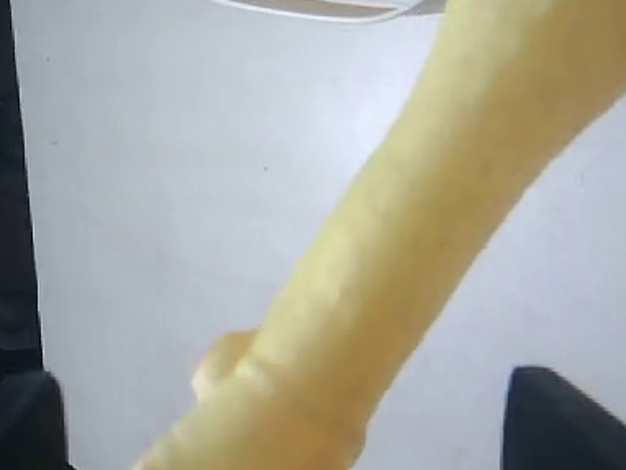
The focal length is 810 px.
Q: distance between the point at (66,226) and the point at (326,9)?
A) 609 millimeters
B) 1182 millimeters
A
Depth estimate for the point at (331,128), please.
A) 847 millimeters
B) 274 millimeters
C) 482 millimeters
C
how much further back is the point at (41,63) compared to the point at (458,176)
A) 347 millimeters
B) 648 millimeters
B
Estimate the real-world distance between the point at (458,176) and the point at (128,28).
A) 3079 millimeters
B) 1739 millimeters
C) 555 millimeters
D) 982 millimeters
C
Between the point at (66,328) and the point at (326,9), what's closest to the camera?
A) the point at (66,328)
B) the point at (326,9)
B
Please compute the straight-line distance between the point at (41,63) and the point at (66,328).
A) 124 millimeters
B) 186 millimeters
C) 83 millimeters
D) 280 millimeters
D
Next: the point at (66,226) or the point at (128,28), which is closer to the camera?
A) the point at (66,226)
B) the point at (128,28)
B
